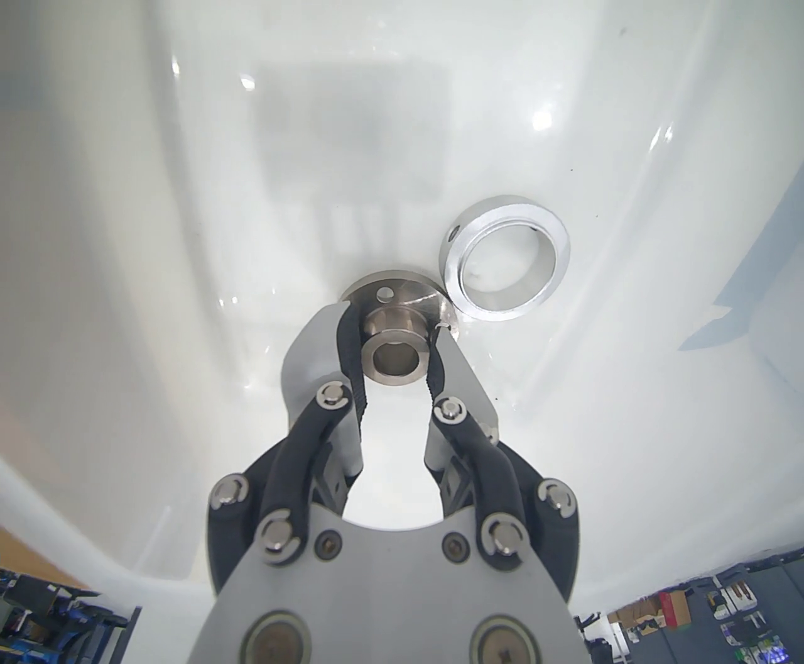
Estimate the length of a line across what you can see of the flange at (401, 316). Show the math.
Real size ≈ 4.9 cm
Edges: (387, 271), (420, 377)
Size in the image = √((420 - 387)² + (377 - 271)²) = 111 px
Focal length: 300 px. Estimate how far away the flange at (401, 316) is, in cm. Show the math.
Distance = focal length × real size / size in the image = 300 × 4.9 / 111 = 13.2 cm
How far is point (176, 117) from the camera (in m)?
0.096
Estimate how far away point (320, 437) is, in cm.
7.9
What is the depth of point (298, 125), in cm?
9.9
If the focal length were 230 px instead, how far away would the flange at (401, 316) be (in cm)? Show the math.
Distance = focal length × real size / size in the image = 230 × 4.9 / 111 = 10.2 cm
